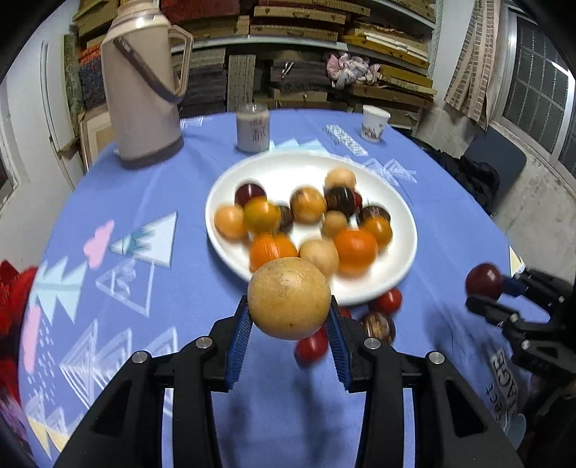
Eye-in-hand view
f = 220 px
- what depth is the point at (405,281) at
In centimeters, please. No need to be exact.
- 23 centimeters
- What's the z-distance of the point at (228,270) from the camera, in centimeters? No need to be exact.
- 23 centimeters
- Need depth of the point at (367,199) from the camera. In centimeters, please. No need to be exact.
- 31 centimeters
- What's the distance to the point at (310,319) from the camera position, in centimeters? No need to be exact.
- 9 centimeters
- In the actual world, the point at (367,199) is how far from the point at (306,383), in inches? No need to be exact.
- 10 inches
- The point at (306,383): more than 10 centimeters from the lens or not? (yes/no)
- yes
